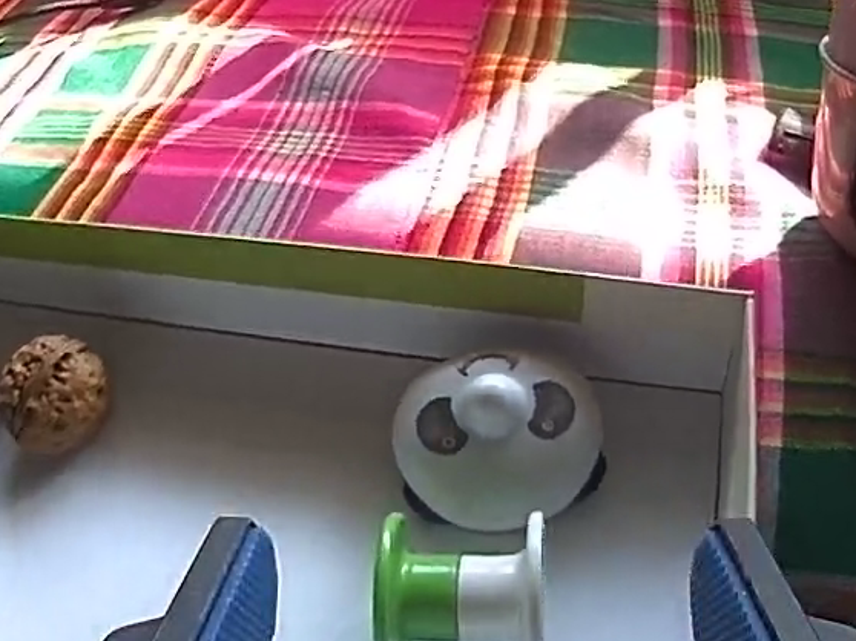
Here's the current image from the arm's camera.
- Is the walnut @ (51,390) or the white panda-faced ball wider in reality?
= white panda-faced ball
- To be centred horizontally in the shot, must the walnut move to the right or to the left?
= right
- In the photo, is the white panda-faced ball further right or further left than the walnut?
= right
